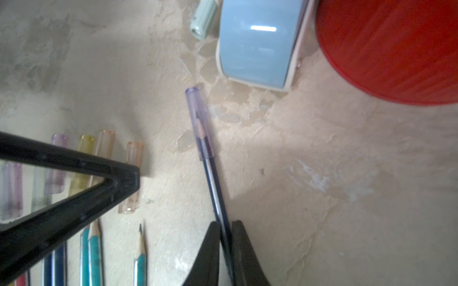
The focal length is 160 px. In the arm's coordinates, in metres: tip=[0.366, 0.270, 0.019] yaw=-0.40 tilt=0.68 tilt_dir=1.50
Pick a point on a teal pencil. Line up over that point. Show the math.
Teal pencil: pixel (140, 261)
Going straight down, the gripper lands at: (228, 232)
Error right in the picture ≈ -0.062 m
Error up in the picture ≈ -0.024 m
Picture right, in the arm's axes = (cos(yaw), sin(yaw)) = (cos(-0.40), sin(-0.40)) = (0.921, -0.389)
Picture up, in the arm's axes = (-sin(yaw), cos(yaw)) = (0.389, 0.921)
Move = error right · picture right + error up · picture up = -0.062 · (0.921, -0.389) + (-0.024) · (0.389, 0.921) = (-0.066, 0.002) m
New position = tip + move = (0.366, 0.270) + (-0.066, 0.002) = (0.300, 0.272) m
Distance to move = √((-0.066)² + 0.002²) = 0.066 m
Lined up before moving (within 0.02 m)? 0.066 ≥ 0.02, so no
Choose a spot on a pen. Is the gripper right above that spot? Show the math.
Pen: pixel (198, 112)
Going straight down, the gripper lands at: (228, 232)
Error right in the picture ≈ -0.023 m
Error up in the picture ≈ 0.073 m
Picture right, in the arm's axes = (cos(yaw), sin(yaw)) = (cos(-0.40), sin(-0.40)) = (0.921, -0.389)
Picture up, in the arm's axes = (-sin(yaw), cos(yaw)) = (0.389, 0.921)
Move = error right · picture right + error up · picture up = -0.023 · (0.921, -0.389) + 0.073 · (0.389, 0.921) = (0.007, 0.076) m
New position = tip + move = (0.366, 0.270) + (0.007, 0.076) = (0.373, 0.346) m
Distance to move = √(0.007² + 0.076²) = 0.076 m
Lined up (within 0.02 m)? 0.076 ≥ 0.02, so no
